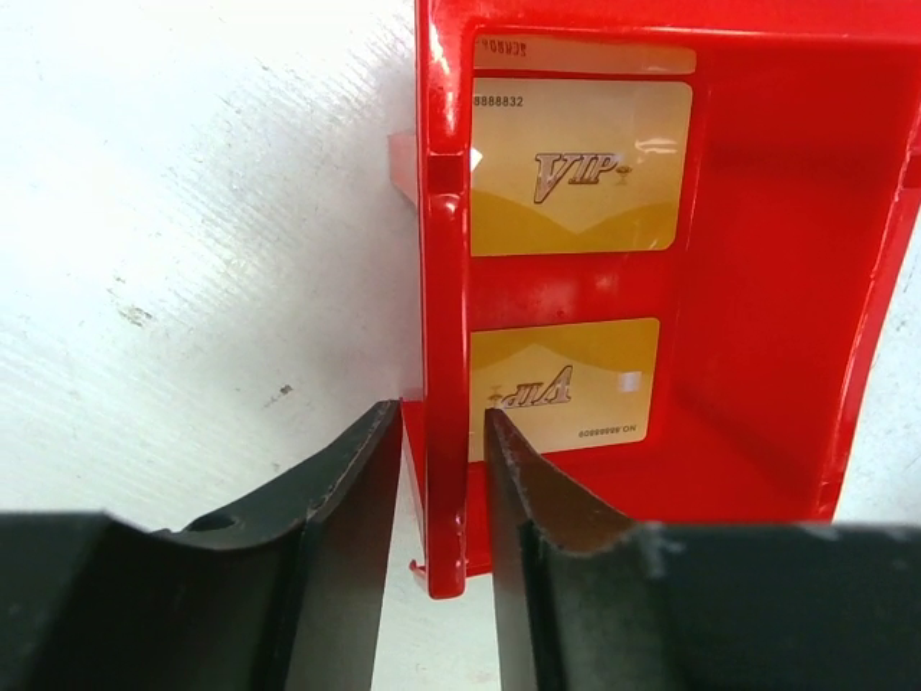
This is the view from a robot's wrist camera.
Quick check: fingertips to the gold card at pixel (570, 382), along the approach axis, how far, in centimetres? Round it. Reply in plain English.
Along the tool axis, the gold card at pixel (570, 382) sits beyond the tool tip by 5 cm.
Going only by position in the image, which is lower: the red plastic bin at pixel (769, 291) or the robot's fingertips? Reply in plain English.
In the image, the robot's fingertips appear lower than the red plastic bin at pixel (769, 291).
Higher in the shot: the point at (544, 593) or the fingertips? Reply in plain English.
The fingertips are higher in the shot.
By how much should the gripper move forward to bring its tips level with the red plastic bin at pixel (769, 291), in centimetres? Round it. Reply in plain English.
The gripper's remaining advance to be level with the red plastic bin at pixel (769, 291) is 4 cm.
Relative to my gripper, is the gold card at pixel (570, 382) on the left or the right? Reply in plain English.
Horizontally, the gold card at pixel (570, 382) is offset from the gripper to the right.
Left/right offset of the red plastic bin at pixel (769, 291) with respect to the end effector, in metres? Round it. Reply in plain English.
Taken left-right from the claw, the red plastic bin at pixel (769, 291) is located 0.10 m to the right.
